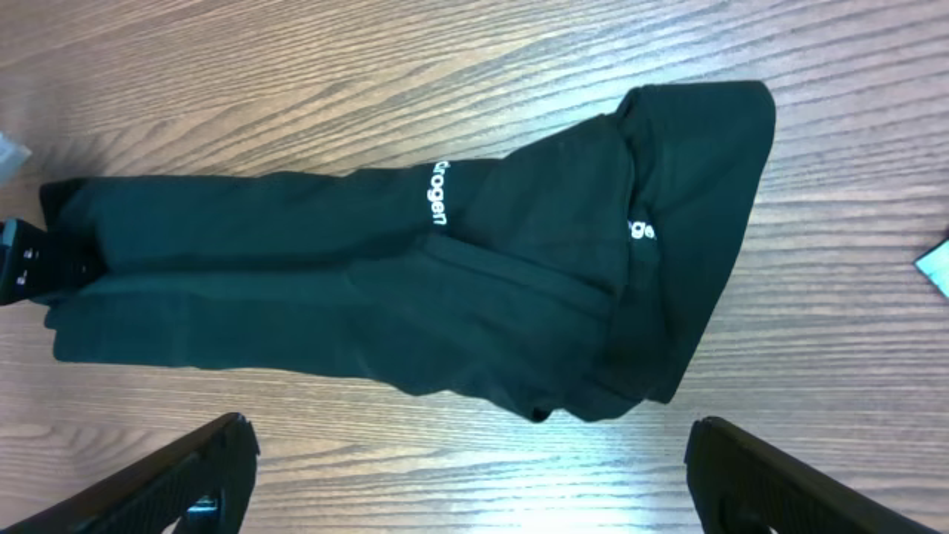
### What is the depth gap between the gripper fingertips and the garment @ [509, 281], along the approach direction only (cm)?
Around 18.4 centimeters to go.

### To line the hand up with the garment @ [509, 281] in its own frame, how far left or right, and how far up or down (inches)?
Go 0.9 inches to the right and 2.2 inches down.

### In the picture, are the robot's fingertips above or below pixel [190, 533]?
In the picture, the robot's fingertips are above pixel [190, 533].

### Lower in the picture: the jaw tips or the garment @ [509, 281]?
The jaw tips are lower in the picture.

